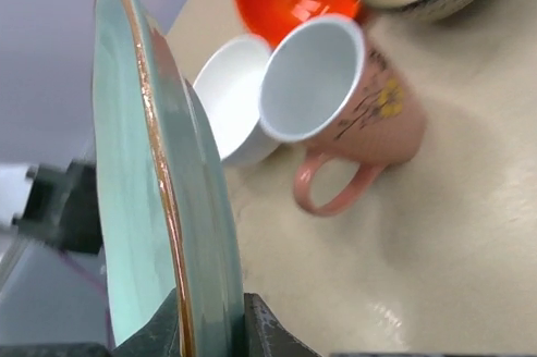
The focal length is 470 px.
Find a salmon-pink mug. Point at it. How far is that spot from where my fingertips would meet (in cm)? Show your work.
Where the fingertips would meet: pixel (219, 296), depth: about 14.6 cm
Salmon-pink mug: pixel (367, 106), depth: about 26.7 cm
Forward = object depth - fingertip depth = 26.7 - 14.6 = 12.1 cm
Right of the fingertips: about 8.2 cm
Down from the fingertips: about -7.8 cm
Distance = sqrt(forward^2 + right^2 + down^2) = sqrt(12.1^2 + 8.2^2 + (-7.8)^2) = 16.6 cm
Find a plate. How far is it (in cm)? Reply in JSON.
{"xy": [175, 211], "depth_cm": 9.7}
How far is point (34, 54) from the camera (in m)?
0.668
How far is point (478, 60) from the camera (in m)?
0.317
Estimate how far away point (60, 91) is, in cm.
71.5
